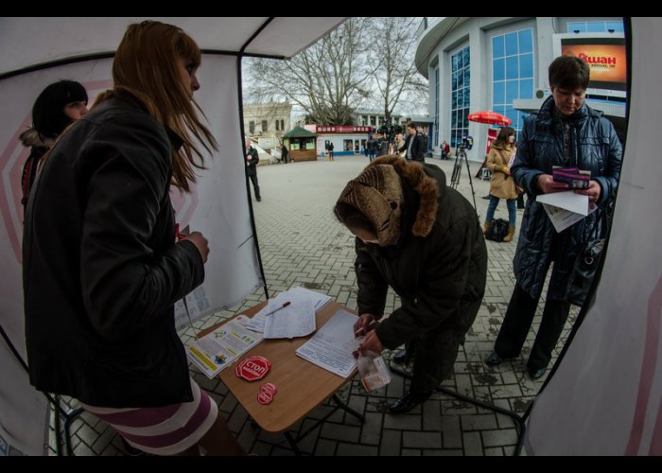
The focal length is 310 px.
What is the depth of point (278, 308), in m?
2.006
